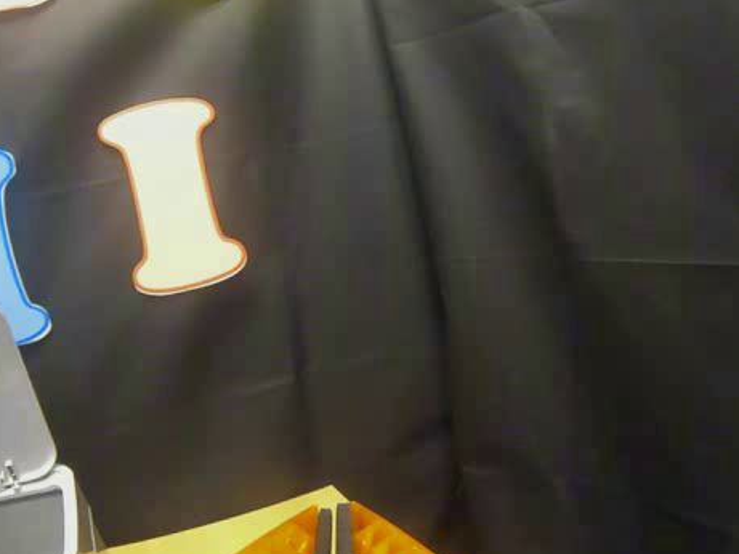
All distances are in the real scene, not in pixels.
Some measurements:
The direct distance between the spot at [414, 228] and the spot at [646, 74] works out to 46.2 cm.
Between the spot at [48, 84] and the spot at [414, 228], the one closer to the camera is the spot at [48, 84].
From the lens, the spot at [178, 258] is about 67.0 cm away.
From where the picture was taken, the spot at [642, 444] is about 62.3 cm away.
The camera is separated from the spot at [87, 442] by 59.1 cm.
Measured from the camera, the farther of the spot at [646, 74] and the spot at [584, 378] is the spot at [584, 378].
